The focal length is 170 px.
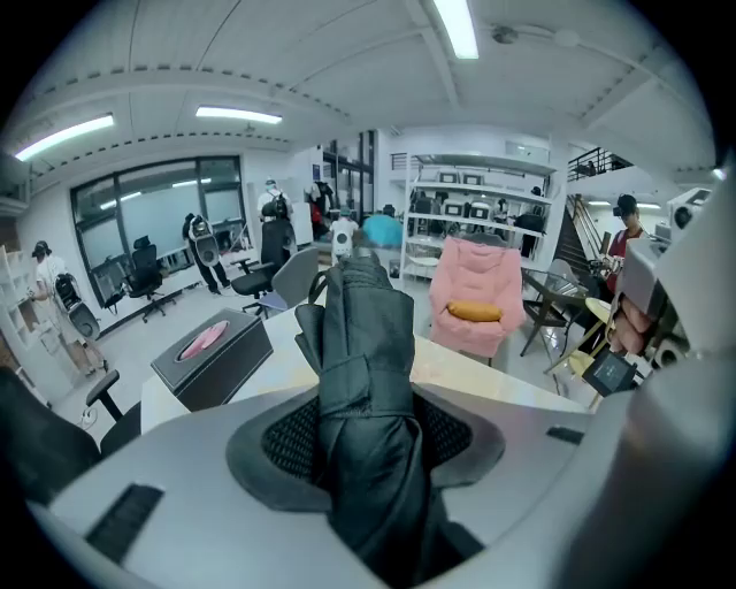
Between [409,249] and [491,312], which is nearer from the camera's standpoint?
[491,312]

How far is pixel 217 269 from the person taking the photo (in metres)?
2.40

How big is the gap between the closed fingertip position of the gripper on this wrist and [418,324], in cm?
178.1

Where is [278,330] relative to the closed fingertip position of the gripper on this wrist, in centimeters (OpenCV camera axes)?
(-24.2, 3.6, 31.7)

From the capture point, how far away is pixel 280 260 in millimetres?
1663

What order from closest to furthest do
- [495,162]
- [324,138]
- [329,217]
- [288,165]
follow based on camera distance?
1. [495,162]
2. [324,138]
3. [288,165]
4. [329,217]

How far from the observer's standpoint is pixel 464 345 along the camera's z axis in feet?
3.58

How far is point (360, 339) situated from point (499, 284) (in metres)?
1.49

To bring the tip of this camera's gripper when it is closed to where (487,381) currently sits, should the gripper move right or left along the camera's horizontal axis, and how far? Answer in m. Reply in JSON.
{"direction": "right", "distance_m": 0.228}

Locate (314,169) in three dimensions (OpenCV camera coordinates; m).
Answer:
(-1.551, -3.739, 4.316)

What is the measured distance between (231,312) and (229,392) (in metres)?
0.17

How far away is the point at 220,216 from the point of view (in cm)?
298.3

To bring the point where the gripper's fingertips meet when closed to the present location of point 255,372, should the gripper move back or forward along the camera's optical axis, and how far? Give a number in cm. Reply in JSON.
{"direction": "forward", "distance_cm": 19.7}

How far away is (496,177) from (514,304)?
756.0cm

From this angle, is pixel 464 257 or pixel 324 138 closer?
pixel 464 257

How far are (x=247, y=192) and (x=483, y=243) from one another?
4.64m

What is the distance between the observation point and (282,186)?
350.7cm

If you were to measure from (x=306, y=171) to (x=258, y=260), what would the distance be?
282.2 cm

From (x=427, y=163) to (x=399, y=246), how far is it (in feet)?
5.42

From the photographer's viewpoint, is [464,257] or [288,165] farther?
[288,165]

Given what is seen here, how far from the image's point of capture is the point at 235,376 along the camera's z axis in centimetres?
25.7

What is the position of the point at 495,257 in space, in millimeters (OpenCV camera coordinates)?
(1048, -330, 1227)

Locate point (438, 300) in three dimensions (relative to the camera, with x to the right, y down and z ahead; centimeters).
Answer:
(46.2, 2.4, 108.3)

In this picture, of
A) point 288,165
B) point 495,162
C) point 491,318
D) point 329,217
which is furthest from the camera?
point 329,217

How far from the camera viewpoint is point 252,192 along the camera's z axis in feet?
10.04

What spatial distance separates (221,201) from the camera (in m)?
2.89

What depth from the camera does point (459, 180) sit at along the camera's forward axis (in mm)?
1953
